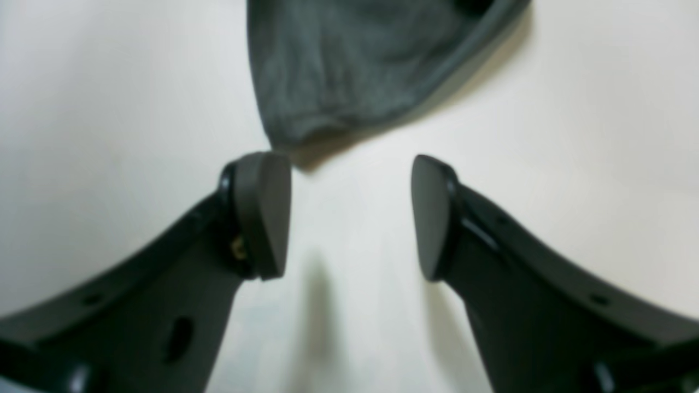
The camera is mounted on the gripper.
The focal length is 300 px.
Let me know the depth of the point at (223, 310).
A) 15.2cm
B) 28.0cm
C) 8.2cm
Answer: C
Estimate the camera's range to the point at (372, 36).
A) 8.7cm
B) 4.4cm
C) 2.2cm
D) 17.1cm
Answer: D
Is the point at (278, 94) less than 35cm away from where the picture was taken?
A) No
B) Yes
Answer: B
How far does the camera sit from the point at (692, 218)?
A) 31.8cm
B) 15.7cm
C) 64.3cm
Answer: B
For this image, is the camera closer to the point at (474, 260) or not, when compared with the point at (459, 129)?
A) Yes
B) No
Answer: A
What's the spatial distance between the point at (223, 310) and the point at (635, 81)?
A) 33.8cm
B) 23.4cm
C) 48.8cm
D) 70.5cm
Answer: B
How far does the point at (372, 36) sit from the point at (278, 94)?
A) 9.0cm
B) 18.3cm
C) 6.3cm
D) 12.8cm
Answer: C
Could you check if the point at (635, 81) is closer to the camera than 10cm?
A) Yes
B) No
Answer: B
